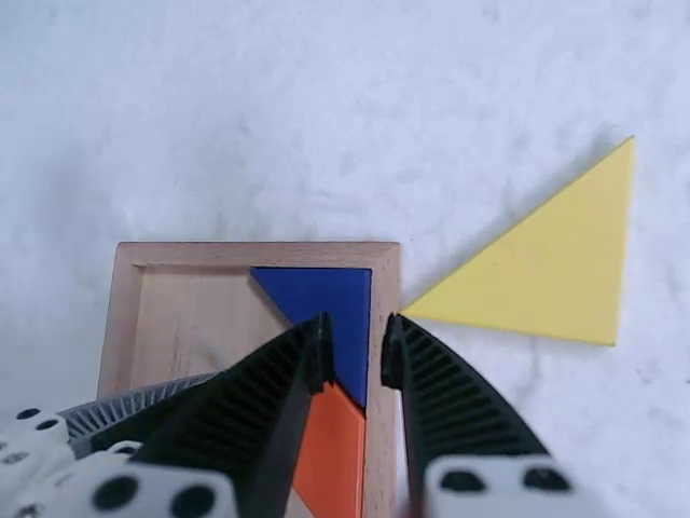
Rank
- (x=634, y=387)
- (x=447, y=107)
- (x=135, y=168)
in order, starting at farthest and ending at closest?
1. (x=135, y=168)
2. (x=447, y=107)
3. (x=634, y=387)

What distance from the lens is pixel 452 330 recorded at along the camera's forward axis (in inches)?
6.89

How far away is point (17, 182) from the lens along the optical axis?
0.802ft

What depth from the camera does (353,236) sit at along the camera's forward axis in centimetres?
19.1

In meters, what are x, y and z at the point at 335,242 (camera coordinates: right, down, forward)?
(-0.001, -0.004, 0.185)

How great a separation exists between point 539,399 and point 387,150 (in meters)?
0.105

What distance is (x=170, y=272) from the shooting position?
0.671 feet

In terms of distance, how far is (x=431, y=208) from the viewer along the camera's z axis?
0.604 ft

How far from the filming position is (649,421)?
0.504 feet

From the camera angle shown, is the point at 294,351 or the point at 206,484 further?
the point at 294,351

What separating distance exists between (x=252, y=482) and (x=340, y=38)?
0.591ft

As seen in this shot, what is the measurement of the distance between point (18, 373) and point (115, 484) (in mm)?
188

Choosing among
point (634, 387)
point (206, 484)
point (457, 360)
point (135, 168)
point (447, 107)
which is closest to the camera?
point (206, 484)

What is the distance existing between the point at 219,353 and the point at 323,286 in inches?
2.02

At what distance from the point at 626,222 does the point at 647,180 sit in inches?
0.67

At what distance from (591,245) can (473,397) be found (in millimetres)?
92

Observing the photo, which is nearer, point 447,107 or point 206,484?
point 206,484

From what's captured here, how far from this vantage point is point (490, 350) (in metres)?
0.170

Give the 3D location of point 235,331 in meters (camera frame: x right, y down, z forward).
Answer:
(-0.041, 0.032, 0.193)

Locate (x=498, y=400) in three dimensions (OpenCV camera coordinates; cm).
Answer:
(3.1, 2.9, 9.6)

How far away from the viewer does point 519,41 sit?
18.4cm

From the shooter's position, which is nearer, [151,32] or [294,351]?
[294,351]

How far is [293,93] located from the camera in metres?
0.209
